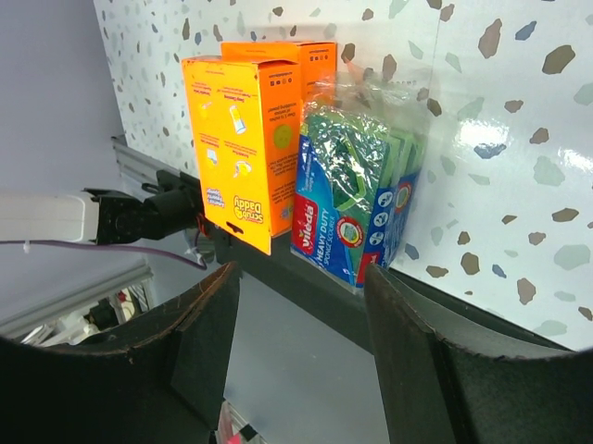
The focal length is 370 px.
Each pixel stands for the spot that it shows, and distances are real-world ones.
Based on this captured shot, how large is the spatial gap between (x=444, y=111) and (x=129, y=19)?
48.9cm

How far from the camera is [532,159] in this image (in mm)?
225

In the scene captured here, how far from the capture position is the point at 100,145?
71.1 centimetres

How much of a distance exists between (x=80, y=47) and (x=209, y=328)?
721mm

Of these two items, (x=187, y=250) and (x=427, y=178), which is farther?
(x=187, y=250)

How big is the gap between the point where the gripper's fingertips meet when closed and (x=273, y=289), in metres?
0.342

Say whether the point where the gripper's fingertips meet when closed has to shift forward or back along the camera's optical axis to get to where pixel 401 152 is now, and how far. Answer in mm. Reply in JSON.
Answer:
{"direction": "forward", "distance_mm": 96}

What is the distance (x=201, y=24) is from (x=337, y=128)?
0.265m

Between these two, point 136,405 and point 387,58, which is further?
point 387,58

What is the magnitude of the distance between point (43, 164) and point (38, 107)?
9.9cm

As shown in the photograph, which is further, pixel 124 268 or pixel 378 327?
pixel 124 268

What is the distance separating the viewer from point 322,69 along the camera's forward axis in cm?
28.4

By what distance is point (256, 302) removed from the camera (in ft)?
1.744

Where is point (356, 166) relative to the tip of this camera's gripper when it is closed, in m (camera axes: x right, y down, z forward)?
(0.037, -0.059, 0.098)

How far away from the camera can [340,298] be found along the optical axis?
393 millimetres

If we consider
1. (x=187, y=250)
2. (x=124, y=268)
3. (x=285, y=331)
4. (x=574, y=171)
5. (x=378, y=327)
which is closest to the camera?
(x=378, y=327)

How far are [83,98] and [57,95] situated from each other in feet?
0.134

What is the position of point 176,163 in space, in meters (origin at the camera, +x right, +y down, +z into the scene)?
(-0.200, -0.101, 0.570)

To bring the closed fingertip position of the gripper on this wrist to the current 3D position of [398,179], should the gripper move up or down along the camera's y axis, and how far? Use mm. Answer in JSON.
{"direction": "up", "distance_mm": 51}

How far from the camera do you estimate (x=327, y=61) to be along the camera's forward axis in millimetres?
285

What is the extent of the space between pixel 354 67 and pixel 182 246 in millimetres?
484

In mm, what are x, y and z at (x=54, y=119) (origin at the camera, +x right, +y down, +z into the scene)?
(-443, -192, 639)

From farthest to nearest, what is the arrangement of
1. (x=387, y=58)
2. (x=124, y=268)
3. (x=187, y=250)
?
(x=124, y=268)
(x=187, y=250)
(x=387, y=58)

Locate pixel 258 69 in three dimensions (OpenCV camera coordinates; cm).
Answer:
(-3.0, -10.5, 24.2)

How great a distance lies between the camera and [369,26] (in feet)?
0.880

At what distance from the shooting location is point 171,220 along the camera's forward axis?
1.686 feet

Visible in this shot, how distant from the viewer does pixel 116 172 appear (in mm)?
751
